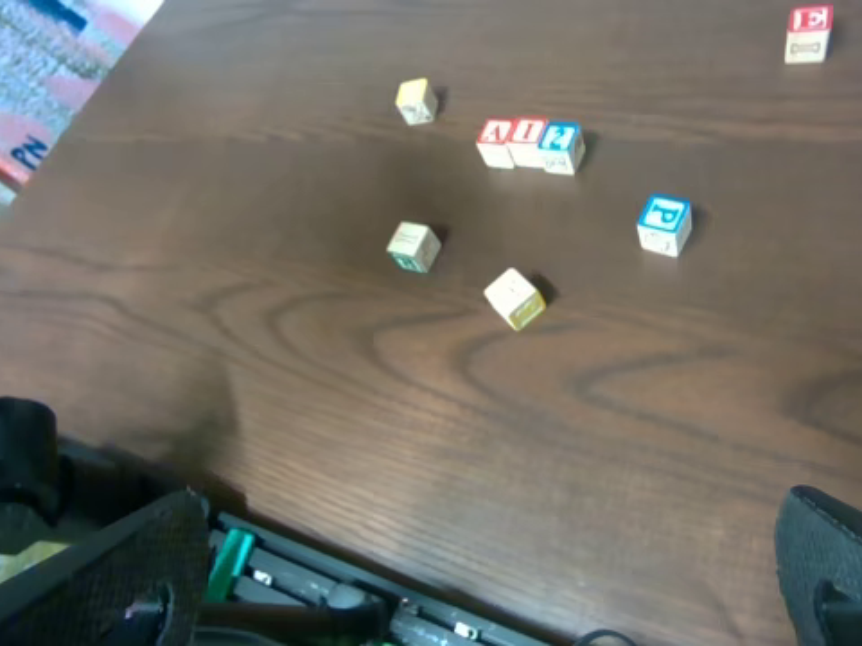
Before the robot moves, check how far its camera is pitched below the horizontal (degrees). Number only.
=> 53
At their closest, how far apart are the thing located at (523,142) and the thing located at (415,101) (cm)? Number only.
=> 9
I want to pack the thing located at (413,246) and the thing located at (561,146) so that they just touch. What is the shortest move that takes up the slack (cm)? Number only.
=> 11
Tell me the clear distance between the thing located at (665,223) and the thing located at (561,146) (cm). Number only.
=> 9
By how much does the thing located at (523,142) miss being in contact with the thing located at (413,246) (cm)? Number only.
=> 10
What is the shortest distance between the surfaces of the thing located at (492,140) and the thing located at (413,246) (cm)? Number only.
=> 9
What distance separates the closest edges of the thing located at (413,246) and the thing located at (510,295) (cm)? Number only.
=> 8
